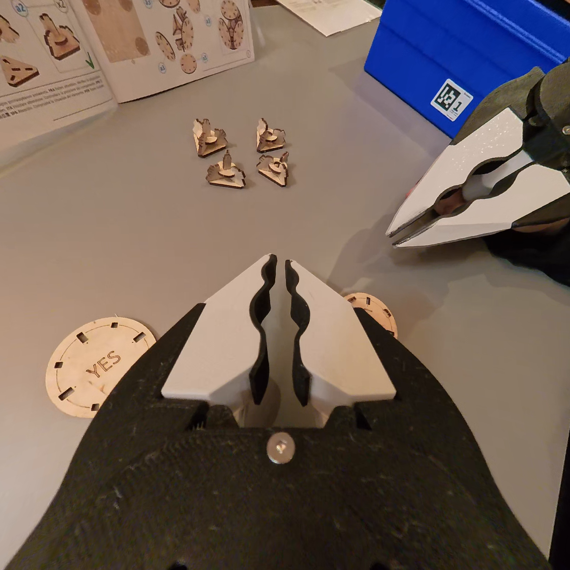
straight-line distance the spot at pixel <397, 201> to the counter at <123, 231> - 0.252 m
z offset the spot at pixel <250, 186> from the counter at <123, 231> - 0.045 m
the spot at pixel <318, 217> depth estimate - 0.217 m
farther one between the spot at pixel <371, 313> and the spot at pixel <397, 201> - the spot at pixel <397, 201>
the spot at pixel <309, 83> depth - 0.305 m
